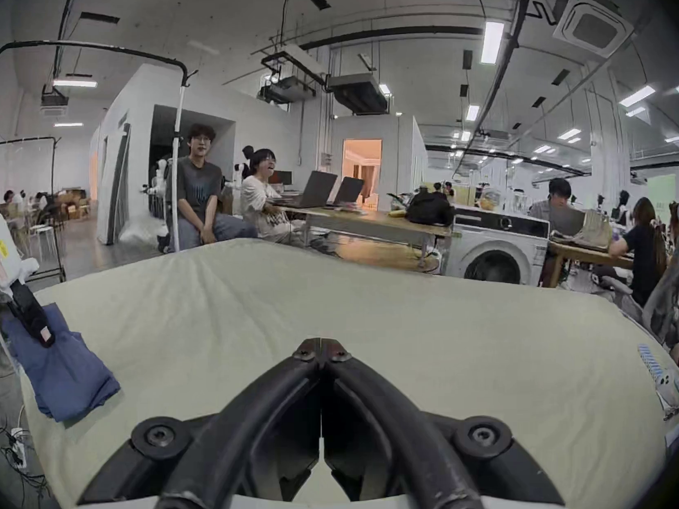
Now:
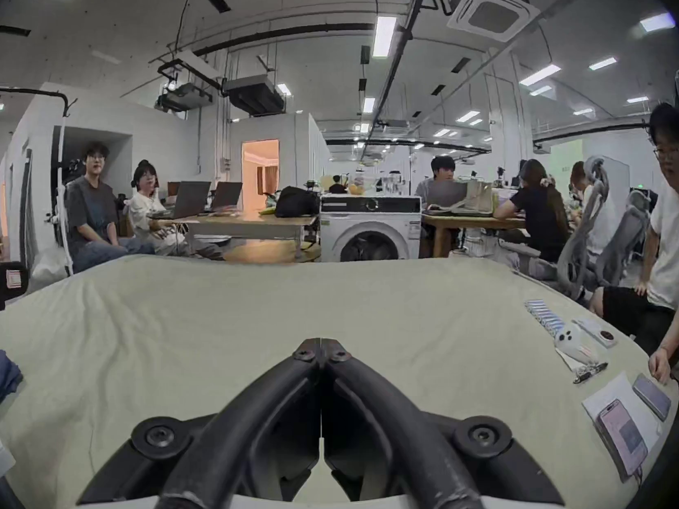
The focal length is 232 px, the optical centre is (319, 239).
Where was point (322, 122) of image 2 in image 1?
[422, 126]
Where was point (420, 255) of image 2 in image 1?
[538, 283]
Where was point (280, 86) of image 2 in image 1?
[381, 86]
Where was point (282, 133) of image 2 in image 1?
[385, 134]
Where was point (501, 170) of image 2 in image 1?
[600, 198]
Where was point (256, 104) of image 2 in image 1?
[360, 103]
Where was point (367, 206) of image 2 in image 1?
[501, 223]
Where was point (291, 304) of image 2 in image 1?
[458, 323]
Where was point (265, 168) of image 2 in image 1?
[361, 167]
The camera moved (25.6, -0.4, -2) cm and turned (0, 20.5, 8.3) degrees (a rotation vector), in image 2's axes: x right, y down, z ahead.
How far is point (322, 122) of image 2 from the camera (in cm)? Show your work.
In image 1: (422, 126)
Lens distortion: too large to triangulate
Depth ~ 710.7 cm
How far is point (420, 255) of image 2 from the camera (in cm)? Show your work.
In image 1: (538, 283)
Lens distortion: too large to triangulate
Depth ~ 133.6 cm
